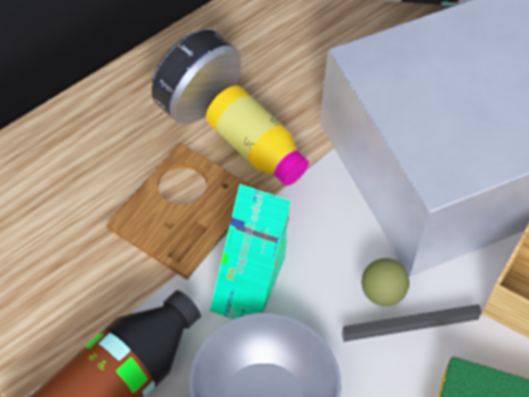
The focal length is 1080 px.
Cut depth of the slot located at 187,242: 7 mm
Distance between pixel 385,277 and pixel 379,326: 41 mm
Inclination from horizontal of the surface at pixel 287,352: 43 deg
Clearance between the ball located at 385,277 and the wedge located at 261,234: 67 mm
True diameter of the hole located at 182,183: 44 mm
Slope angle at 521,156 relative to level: 0 deg
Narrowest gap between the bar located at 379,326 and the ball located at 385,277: 11 mm
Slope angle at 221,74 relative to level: 90 deg
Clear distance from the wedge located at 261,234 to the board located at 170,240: 14 mm
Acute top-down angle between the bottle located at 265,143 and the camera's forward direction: 44 deg
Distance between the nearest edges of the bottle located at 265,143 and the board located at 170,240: 15 mm
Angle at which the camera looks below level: 58 deg
